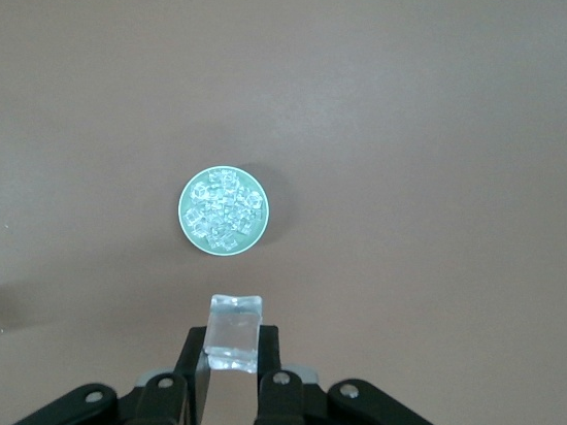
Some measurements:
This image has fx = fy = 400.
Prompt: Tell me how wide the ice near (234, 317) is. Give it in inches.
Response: About 0.7 inches.

